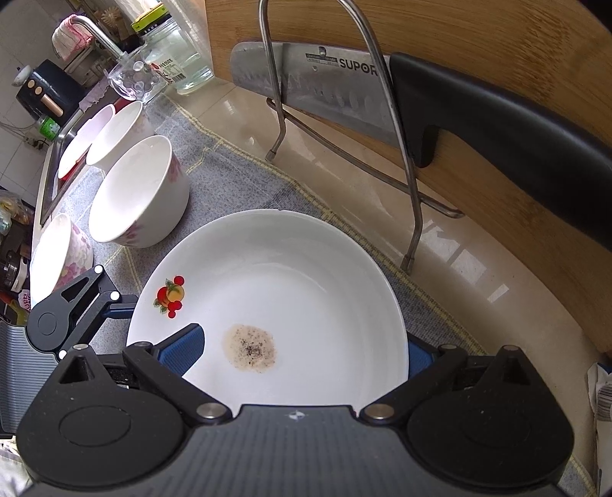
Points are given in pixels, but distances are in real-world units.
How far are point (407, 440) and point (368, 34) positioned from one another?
0.379 feet

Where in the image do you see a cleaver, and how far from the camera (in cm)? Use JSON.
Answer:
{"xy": [325, 91], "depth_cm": 12.6}

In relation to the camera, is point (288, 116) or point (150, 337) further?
point (288, 116)

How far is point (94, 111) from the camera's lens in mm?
732

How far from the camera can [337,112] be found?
0.131 m

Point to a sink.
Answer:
[57,153]

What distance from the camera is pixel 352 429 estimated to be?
5.0cm

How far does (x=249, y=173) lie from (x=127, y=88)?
36.5 cm

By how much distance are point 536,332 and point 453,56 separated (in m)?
0.151

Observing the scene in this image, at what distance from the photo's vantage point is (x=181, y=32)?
26.2 cm

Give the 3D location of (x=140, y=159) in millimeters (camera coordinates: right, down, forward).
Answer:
(-153, -100, 236)

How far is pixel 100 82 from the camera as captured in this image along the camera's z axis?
2.430 ft

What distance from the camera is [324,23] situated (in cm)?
9.8

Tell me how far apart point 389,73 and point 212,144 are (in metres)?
0.224

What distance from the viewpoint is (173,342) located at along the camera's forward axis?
99 mm

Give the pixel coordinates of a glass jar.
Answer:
(176, 57)

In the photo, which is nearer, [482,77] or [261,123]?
[482,77]

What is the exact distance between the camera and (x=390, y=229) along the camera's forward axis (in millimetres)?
173

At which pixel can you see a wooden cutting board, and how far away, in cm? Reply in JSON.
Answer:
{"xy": [497, 76], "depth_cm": 6.2}

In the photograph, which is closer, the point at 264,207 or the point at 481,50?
the point at 481,50

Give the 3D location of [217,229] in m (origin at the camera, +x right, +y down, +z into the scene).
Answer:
(-0.045, -0.018, 0.158)
